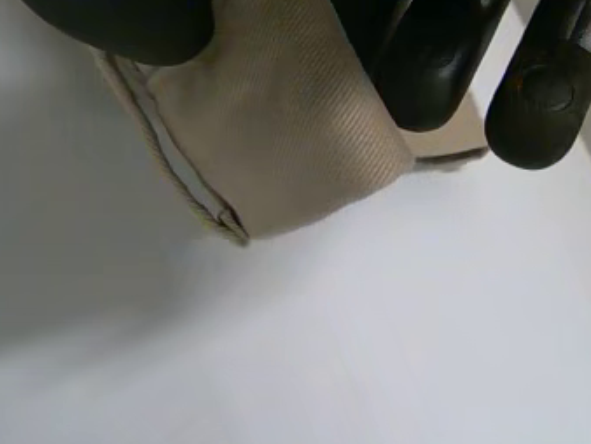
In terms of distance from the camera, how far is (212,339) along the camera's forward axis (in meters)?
0.234

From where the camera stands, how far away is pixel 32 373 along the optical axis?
18.8 centimetres

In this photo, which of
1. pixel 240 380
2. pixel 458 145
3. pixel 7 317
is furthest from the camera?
pixel 458 145

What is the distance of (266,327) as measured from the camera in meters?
0.255

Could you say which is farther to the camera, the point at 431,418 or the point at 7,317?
the point at 431,418

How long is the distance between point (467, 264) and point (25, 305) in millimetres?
256

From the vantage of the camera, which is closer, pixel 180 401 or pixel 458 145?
pixel 180 401

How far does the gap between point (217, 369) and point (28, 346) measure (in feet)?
0.208

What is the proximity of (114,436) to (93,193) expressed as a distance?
0.242 ft

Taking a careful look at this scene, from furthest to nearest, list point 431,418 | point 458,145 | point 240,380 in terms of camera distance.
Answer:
1. point 458,145
2. point 431,418
3. point 240,380

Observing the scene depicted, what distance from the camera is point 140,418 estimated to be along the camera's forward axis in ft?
0.674

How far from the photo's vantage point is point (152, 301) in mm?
223

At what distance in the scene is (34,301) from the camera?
0.195 meters

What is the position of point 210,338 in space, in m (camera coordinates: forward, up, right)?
(0.235, -0.038, -0.028)

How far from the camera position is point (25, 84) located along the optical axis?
220 millimetres

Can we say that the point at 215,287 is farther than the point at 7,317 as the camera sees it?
Yes

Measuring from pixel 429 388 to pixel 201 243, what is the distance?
0.133m

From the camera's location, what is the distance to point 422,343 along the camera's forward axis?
0.323 metres

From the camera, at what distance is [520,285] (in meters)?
0.424

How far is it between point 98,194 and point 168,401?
6.8 centimetres

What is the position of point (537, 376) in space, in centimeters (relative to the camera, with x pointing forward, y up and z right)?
(39.8, -8.8, 13.8)

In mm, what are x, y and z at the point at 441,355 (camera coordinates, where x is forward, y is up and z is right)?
(332, -63, 69)

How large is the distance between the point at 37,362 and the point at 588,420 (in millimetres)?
356
